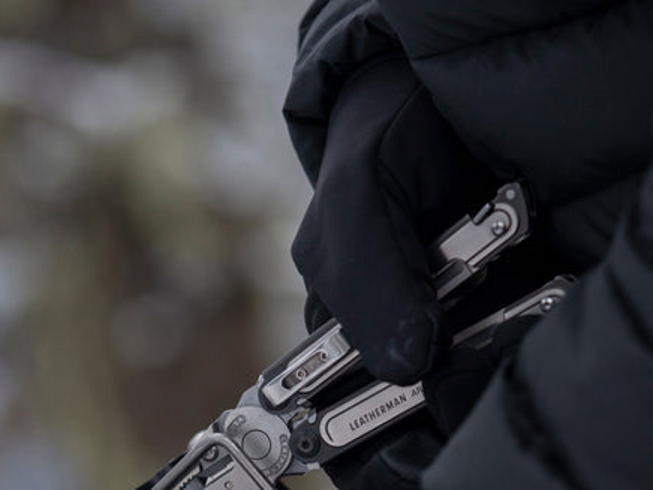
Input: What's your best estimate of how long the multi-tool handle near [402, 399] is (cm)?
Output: 11.3 centimeters
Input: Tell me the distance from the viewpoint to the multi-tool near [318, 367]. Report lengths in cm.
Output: 65.8 centimeters
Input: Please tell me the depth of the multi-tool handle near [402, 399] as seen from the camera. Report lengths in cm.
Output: 65.4 centimeters
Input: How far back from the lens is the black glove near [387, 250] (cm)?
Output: 60.3 centimeters
